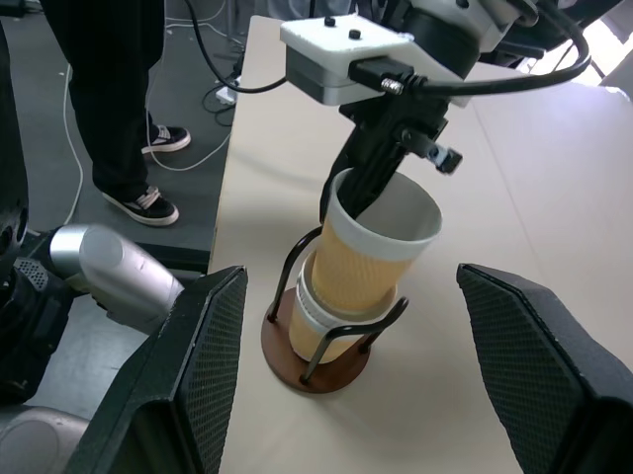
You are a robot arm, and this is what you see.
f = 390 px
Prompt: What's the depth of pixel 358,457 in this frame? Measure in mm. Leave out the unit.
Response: 315

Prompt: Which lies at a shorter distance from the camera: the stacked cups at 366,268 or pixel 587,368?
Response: pixel 587,368

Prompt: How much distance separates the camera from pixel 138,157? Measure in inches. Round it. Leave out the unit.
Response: 44

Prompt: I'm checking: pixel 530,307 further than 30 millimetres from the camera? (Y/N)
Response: Y

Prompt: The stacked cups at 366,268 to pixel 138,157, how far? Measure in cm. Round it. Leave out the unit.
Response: 105

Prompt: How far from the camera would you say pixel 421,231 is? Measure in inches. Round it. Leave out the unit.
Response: 9

